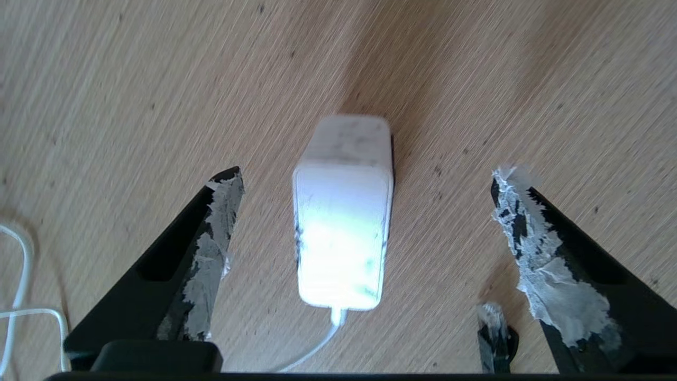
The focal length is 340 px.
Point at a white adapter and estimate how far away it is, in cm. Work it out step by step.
Position in the image: (342, 211)
Opposite edges: (295, 241), (386, 249)
Span in the image = √((386 − 295)² + (249 − 241)²) = 91 px
Real span ≈ 2.8 cm
Depth = focal length × real span ÷ span in the image = 340 × 2.8 ÷ 91 = 10.5 cm
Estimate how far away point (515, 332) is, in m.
0.162
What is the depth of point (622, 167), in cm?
14.4
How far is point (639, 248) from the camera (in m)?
0.150
